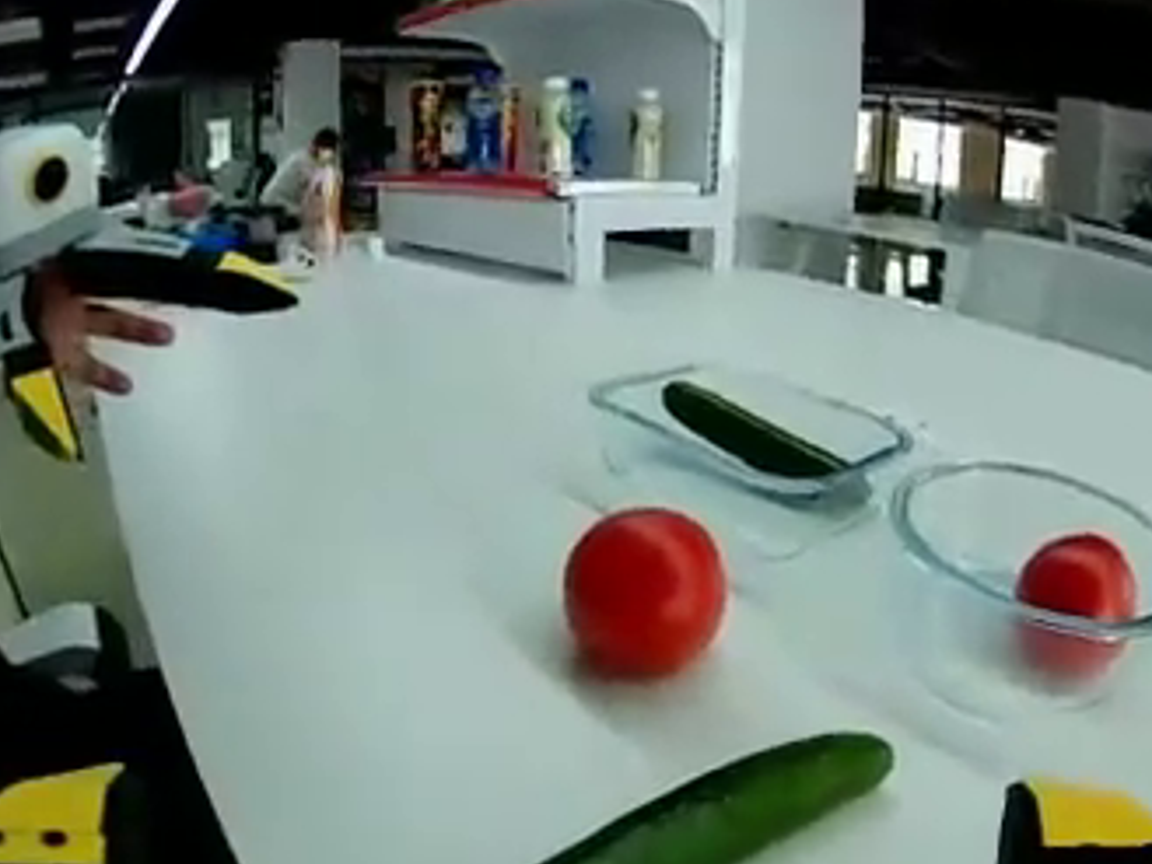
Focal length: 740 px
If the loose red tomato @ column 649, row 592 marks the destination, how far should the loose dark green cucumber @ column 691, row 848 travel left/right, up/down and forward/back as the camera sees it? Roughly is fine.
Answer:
0 cm left, then 6 cm up, then 10 cm forward
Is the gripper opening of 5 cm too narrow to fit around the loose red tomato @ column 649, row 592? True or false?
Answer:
true
